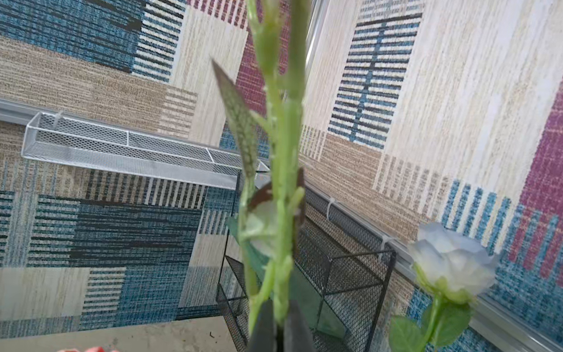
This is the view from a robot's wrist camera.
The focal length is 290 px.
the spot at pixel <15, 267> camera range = 23.1 in
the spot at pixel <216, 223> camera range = 30.3 in
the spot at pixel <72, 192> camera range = 23.3 in
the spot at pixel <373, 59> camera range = 21.4 in
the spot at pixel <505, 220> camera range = 13.8 in
